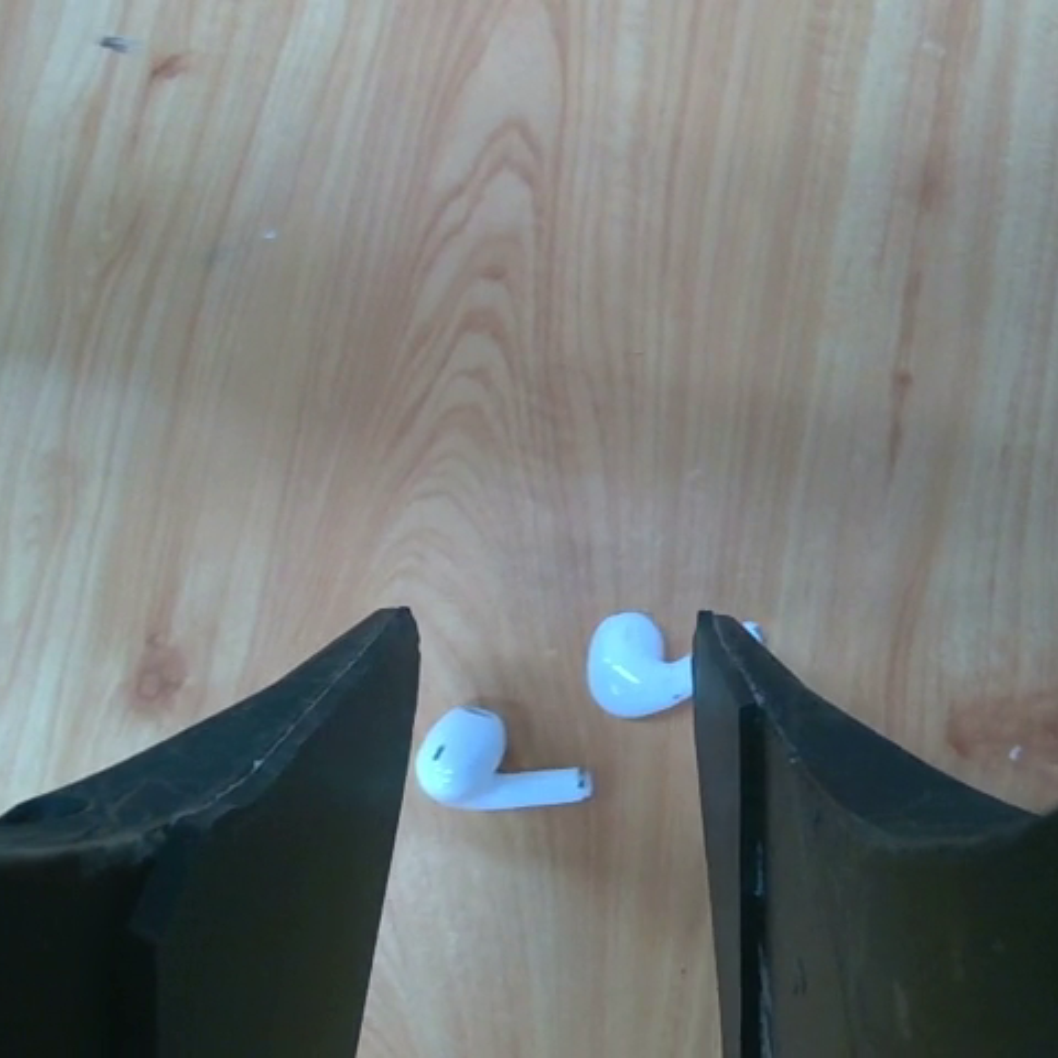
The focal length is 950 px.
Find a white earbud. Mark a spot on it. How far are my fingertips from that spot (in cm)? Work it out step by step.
Where the fingertips would meet: at (543, 638), depth ≈ 14.9 cm
White earbud: at (463, 748), depth ≈ 17.3 cm
Forward = object depth − fingertip depth = 17.3 − 14.9 = 2.4 cm
Right of the fingertips ≈ -1.5 cm
Down from the fingertips ≈ 2.3 cm
Distance = √(forward² + right² + down²) = √(2.4² + (-1.5)² + 2.3²) = 3.6 cm
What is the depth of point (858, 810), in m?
0.07
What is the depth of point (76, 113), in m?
0.21
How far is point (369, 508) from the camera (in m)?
0.19
